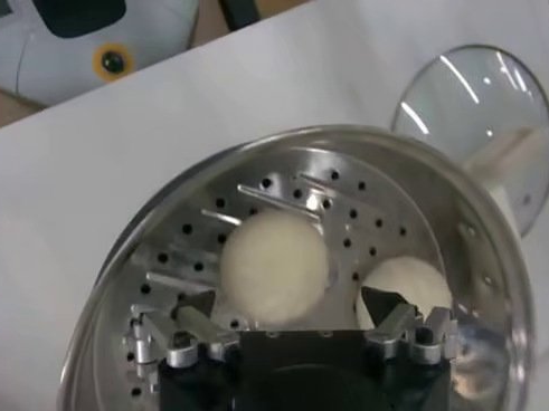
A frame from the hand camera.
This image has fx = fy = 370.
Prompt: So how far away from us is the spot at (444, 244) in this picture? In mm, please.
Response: 301

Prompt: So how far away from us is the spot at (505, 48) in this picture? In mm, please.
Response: 523

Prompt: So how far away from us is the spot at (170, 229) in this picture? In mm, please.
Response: 243

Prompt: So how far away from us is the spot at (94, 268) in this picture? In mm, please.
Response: 370

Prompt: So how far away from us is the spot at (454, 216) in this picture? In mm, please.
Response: 274

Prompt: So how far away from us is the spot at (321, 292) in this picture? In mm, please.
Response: 241

